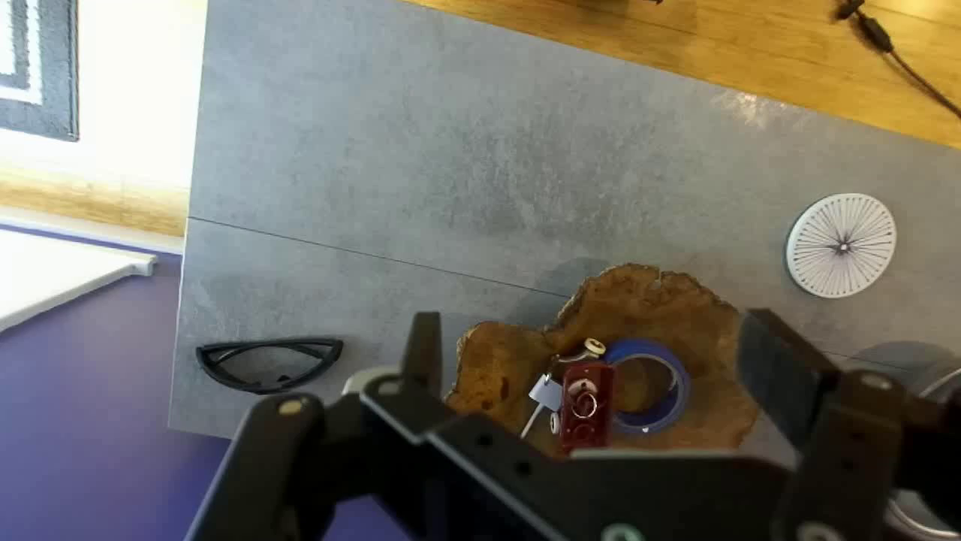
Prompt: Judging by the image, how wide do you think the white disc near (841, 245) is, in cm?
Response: 10.7 centimeters wide.

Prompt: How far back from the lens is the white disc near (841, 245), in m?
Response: Estimated at 0.529 meters.

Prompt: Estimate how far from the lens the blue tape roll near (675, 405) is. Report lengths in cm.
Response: Its depth is about 52.7 centimeters.

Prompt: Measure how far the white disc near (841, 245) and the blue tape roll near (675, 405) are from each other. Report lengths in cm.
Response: I get 22.1 centimeters.

